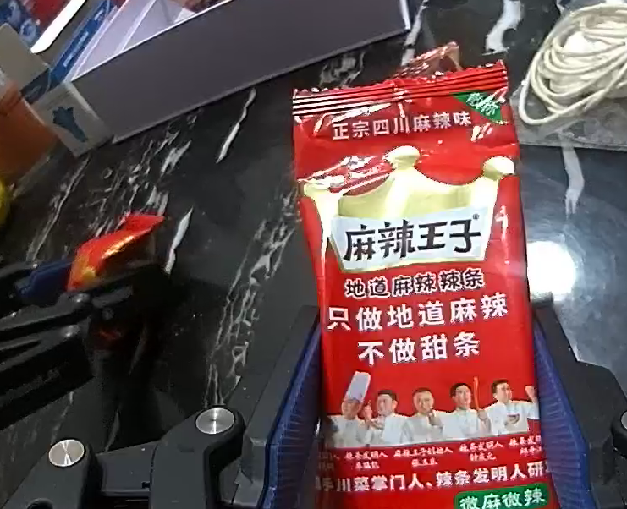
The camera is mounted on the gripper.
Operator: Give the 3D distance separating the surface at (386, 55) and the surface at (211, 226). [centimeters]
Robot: 13.2
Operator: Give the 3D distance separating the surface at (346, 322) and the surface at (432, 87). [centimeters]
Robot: 6.5
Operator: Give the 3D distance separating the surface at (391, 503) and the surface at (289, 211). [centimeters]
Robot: 15.2
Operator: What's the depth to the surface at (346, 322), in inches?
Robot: 4.5
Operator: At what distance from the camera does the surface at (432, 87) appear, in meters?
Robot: 0.129
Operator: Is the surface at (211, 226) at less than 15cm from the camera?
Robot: Nope
